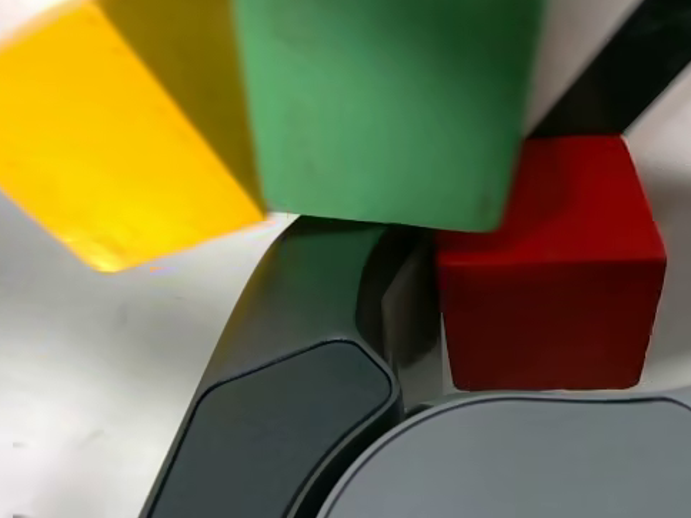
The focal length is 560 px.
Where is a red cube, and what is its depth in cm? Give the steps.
Pixel: (550, 264)
Opposite edges: (437, 265), (666, 261)
Apparent span = sqrt((666 - 437)**2 + (265 - 261)**2) = 229 px
Actual span ~ 3.8 cm
Depth = focal length * actual span / apparent span = 560 * 3.8 / 229 = 9.3 cm
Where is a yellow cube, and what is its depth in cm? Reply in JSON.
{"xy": [102, 116], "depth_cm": 7.9}
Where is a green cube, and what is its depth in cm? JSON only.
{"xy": [380, 60], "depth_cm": 7.2}
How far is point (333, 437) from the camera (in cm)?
6.4
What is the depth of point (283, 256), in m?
0.091
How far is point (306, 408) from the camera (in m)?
0.067
